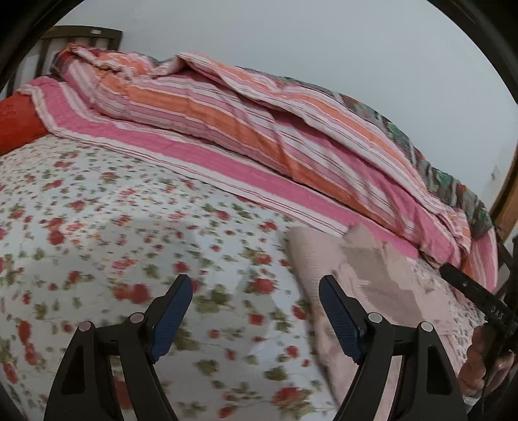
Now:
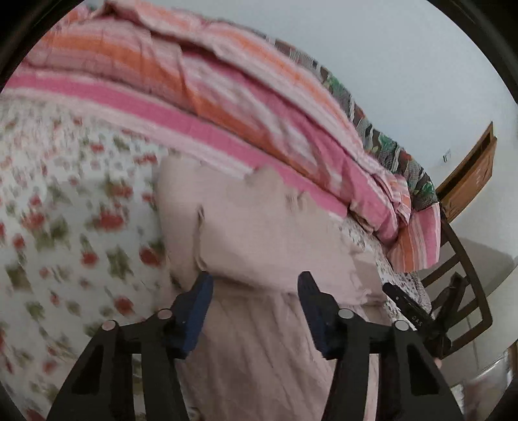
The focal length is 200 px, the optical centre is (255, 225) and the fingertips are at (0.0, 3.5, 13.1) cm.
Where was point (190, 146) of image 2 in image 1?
[295, 210]
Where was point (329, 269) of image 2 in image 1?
[411, 309]
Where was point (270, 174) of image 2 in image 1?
[363, 232]
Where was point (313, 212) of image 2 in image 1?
[396, 261]
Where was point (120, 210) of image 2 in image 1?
[268, 275]
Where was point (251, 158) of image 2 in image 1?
[344, 218]
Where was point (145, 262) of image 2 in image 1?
[298, 317]
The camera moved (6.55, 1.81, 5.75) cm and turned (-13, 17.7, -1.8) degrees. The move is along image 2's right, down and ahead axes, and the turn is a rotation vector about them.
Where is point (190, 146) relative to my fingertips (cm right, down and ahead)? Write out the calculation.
In image 1: (295, 210)
Lens distortion: too large to triangulate
Depth ≈ 26.8 cm
Right of the camera ≈ -9.7 cm
Down from the camera ≈ -11.7 cm
From the fingertips = (right, down, depth) - fingertips = (-9.7, -11.7, 26.8) - (0.0, 3.5, 13.1) = (-9.7, -15.2, 13.7) cm
Between the fingers? no
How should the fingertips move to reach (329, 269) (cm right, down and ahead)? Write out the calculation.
In image 1: (411, 309)
Lens distortion: too large to triangulate
Depth ≈ 26.1 cm
Right of the camera ≈ 10.3 cm
Down from the camera ≈ 6.2 cm
From the fingertips = (right, down, depth) - fingertips = (10.3, 6.2, 26.1) - (0.0, 3.5, 13.1) = (10.3, 2.7, 13.0) cm
Between the fingers? no
